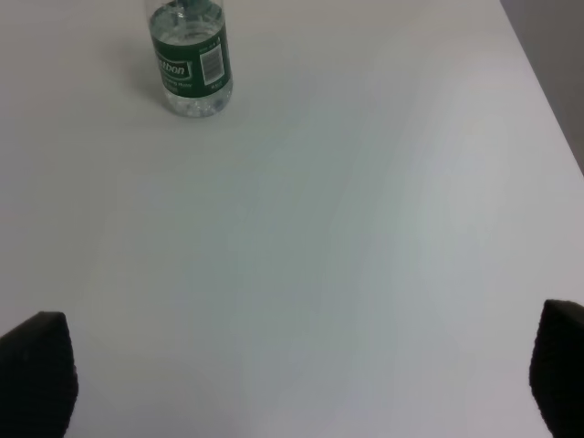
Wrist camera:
The off-center distance of the bottle near <187, 27> from the gripper centerline is 8.2 centimeters to the left.
Centering the claw on the green label near <195, 70> means moving it 8.0 centimeters to the left and 1.6 centimeters up.
To bring the jaws onto the bottle near <187, 27> vertically in the wrist view, the gripper should travel 5.0 centimeters up.
To be level with the bottle near <187, 27>, the gripper must still advance 35.4 centimeters.
As far as I can tell, the green label near <195, 70> is 45.0 centimeters from the camera.
